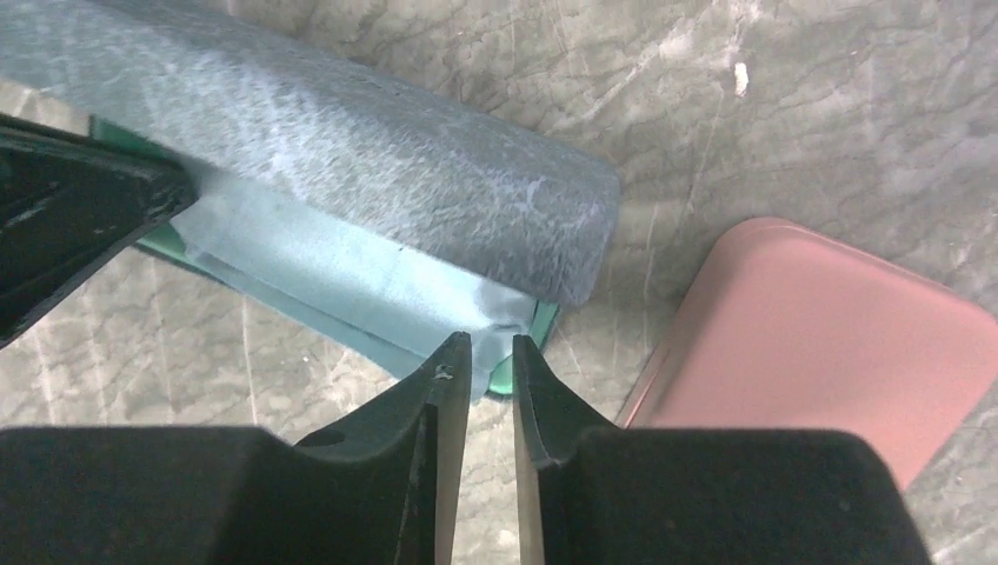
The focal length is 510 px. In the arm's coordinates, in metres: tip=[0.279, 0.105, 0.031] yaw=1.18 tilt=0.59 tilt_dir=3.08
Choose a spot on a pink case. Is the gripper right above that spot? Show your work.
Pink case: at (819, 340)
Where the gripper would land: (505, 316)
Offset right in the picture ~ 0.086 m
Offset up in the picture ~ 0.010 m, after correcting for the viewing angle (in raw pixels, the point is below the landing spot)
Picture right, in the arm's axes = (cos(yaw), sin(yaw)) = (cos(1.18), sin(1.18)) = (0.381, 0.925)
Picture up, in the arm's axes = (-sin(yaw), cos(yaw)) = (-0.925, 0.381)
Move = offset right * picture right + offset up * picture up = 0.086 * (0.381, 0.925) + 0.010 * (-0.925, 0.381) = (0.024, 0.083) m
Target = tip + move = (0.279, 0.105) + (0.024, 0.083) = (0.303, 0.188) m
Distance to move = sqrt(0.024**2 + 0.083**2) = 0.086 m
Lined up (within 0.02 m)? 0.086 >= 0.02, so no
